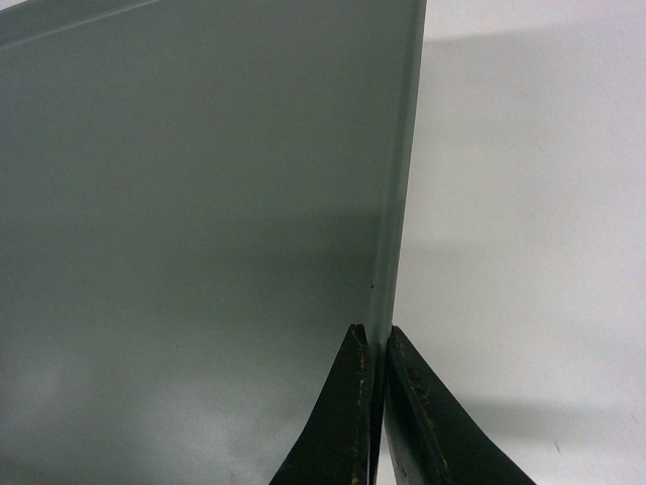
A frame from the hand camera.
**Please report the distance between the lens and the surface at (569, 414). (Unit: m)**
Somewhere near 0.184 m.

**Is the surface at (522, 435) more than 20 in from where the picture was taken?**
no

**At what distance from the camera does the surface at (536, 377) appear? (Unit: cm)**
Roughly 19.3 cm.

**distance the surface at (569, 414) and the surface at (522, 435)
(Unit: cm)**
roughly 2.3 cm

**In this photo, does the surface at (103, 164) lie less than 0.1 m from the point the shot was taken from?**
no

